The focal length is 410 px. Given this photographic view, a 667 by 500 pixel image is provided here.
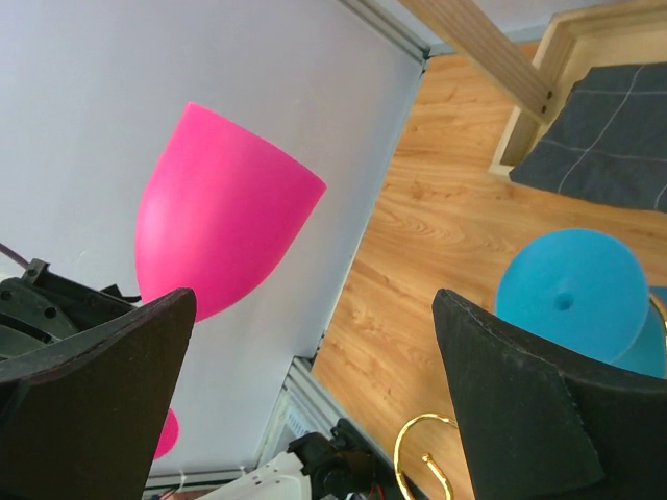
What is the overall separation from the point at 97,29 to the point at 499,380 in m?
0.70

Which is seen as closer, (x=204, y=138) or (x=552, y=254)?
(x=204, y=138)

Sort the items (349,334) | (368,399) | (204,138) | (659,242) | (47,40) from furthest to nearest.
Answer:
(349,334), (368,399), (47,40), (659,242), (204,138)

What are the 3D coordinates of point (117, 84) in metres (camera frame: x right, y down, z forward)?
(-0.320, -0.244, 0.604)

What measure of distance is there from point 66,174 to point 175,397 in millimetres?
459

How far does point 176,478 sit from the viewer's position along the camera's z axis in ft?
2.73

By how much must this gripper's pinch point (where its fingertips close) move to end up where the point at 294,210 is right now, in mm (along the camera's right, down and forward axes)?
(-12, -38, 55)

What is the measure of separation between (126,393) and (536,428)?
0.09 meters

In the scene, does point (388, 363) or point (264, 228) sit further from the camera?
point (388, 363)

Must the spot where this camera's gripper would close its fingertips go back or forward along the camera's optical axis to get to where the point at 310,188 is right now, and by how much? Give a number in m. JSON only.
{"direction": "forward", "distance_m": 0.053}

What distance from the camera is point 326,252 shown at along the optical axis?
899 mm

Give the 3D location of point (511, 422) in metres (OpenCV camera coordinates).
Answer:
(0.040, 0.039, 0.089)

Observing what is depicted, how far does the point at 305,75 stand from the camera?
763 millimetres

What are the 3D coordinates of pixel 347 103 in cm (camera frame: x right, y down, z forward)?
(3.5, -29.4, 82.9)

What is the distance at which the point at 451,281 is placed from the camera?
650 millimetres

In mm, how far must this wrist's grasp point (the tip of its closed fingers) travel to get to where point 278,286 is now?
719

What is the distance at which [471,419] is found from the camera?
112 mm

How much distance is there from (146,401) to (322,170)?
75.4 cm

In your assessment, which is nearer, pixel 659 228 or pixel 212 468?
pixel 659 228

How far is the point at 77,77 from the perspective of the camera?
1.885 ft

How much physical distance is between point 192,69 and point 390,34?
40.9 centimetres

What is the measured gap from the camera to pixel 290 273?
863mm

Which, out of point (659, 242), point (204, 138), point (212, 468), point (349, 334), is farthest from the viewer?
point (212, 468)

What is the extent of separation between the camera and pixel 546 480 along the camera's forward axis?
76 mm

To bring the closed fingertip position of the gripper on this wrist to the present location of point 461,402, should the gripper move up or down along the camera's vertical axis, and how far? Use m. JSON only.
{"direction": "down", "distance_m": 0.027}

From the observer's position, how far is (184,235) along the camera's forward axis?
0.19m

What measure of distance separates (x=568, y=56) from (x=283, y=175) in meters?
0.58
